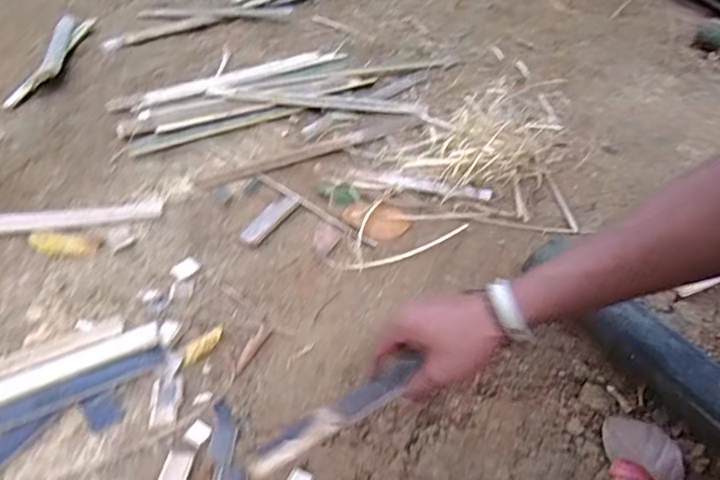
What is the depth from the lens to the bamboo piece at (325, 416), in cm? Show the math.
Edge pixels: (250, 475), (422, 356)
Physical size across the view: about 18.4 cm
Apparent size = sqrt((422 - 250)^2 + (475 - 356)^2) = 209 px
Focal length: about 560 px
Distance from the camera = focal length * physical size / apparent size = 560 * 18.4 / 209 = 49.3 cm
